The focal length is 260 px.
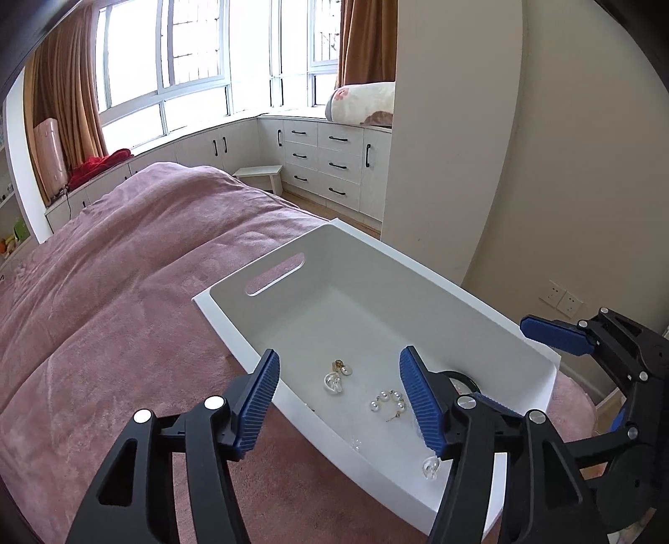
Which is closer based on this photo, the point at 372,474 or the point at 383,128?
the point at 372,474

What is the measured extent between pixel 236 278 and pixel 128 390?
22.1 cm

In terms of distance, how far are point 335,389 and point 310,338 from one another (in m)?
0.072

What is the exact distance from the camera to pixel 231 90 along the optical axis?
176.9 cm

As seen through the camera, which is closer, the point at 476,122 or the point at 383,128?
the point at 476,122

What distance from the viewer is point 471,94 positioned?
0.475 m

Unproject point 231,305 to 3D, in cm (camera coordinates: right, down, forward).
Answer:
(-10.6, 1.6, 24.0)

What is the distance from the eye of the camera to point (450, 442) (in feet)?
0.207

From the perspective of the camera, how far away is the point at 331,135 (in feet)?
4.211

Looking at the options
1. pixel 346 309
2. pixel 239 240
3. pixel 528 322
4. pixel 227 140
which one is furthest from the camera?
pixel 227 140

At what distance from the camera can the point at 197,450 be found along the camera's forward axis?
54mm

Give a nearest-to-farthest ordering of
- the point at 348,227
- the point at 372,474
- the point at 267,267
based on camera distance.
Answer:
the point at 372,474
the point at 267,267
the point at 348,227

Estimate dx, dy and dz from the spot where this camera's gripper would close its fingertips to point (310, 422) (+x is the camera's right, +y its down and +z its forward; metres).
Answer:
(-0.016, 0.045, 0.008)

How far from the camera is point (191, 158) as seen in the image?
144.5 cm

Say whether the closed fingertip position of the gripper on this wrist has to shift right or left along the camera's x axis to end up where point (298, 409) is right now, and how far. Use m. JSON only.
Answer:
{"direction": "left", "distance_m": 0.023}

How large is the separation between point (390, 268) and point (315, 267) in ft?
0.321

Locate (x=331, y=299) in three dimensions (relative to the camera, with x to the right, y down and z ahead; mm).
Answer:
(-8, 14, 338)

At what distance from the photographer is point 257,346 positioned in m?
0.283

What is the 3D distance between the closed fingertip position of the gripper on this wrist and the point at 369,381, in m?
0.149

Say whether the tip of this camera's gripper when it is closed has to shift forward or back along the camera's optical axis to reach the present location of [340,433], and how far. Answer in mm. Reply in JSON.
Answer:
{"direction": "forward", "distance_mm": 89}

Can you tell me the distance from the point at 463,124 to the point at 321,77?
1.908 metres

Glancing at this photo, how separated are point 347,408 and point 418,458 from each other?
90 millimetres

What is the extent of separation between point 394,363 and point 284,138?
5.822 ft

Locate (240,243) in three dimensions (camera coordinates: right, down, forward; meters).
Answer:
(-0.172, -0.080, 0.428)

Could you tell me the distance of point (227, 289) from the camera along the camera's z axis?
230mm

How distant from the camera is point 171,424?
0.219ft

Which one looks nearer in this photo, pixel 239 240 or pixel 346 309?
pixel 346 309
